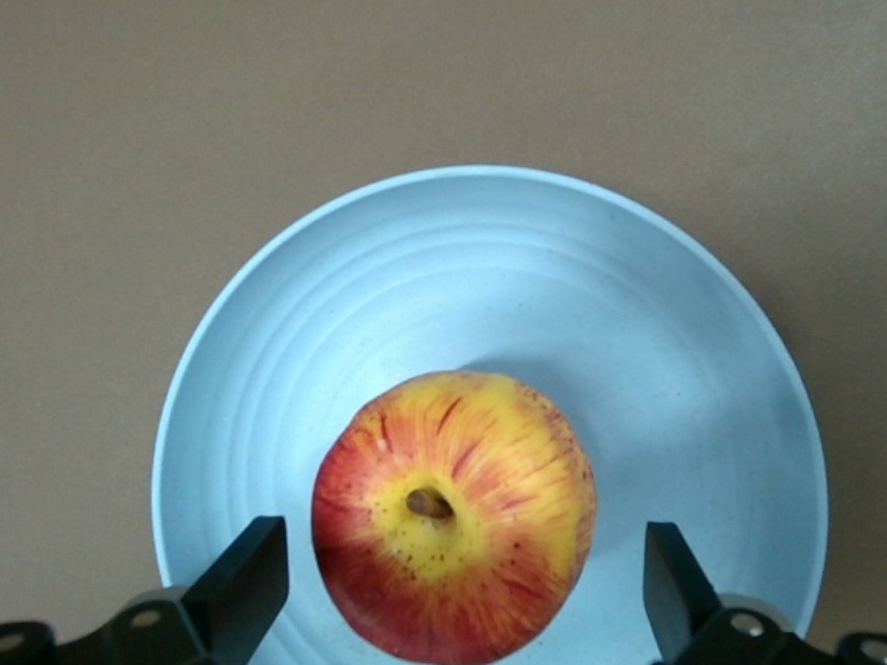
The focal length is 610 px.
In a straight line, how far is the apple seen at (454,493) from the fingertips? 0.033 metres
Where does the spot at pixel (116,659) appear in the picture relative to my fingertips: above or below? below
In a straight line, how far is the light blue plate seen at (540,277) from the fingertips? 0.086 metres
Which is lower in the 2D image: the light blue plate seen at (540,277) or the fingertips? the fingertips
